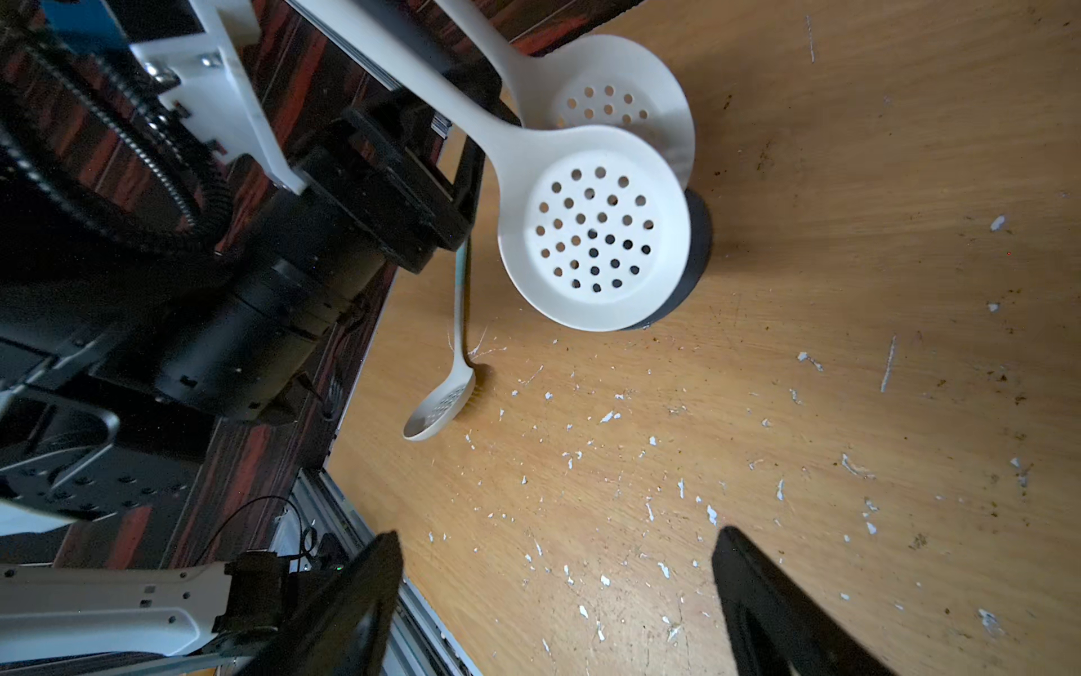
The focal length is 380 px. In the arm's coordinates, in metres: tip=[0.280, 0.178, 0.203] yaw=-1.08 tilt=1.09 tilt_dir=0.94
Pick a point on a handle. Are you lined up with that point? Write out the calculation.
Handle: pixel (508, 59)
Where the gripper would land if it went straight down: (754, 544)
Gap right in the picture ≈ -0.025 m
Gap up in the picture ≈ 0.212 m
Picture right, in the arm's axes = (cos(yaw), sin(yaw)) = (cos(-1.08), sin(-1.08)) = (0.471, -0.882)
Picture up, in the arm's axes = (-sin(yaw), cos(yaw)) = (0.882, 0.471)
Move = gap right * picture right + gap up * picture up = -0.025 * (0.471, -0.882) + 0.212 * (0.882, 0.471) = (0.175, 0.122) m
Goal = tip + move = (0.280, 0.178) + (0.175, 0.122) = (0.455, 0.300) m
Distance to move = sqrt(0.175^2 + 0.122^2) = 0.213 m
Lined up (within 0.02 m)? 0.213 >= 0.02, so no
